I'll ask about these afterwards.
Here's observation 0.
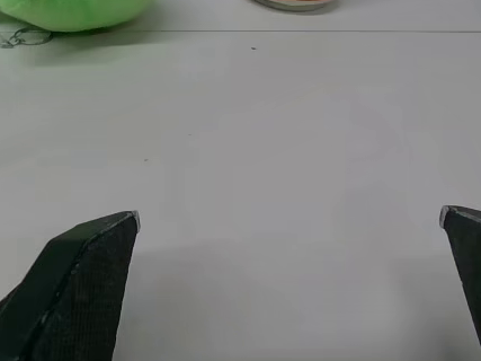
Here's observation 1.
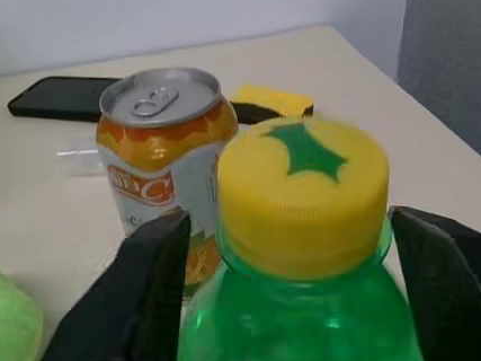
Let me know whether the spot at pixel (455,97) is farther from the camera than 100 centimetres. no
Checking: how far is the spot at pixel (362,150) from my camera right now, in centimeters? 8.1 centimetres
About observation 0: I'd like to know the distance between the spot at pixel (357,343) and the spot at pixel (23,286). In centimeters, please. 8.5 centimetres
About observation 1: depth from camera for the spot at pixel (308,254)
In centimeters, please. 7.6 centimetres
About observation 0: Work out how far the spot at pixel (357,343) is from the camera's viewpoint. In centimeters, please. 11.6 centimetres
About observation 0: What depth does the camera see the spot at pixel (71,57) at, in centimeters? 21.5 centimetres
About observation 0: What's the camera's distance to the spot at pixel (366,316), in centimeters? 12.1 centimetres
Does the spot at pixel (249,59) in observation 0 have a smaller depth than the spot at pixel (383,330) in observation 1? no
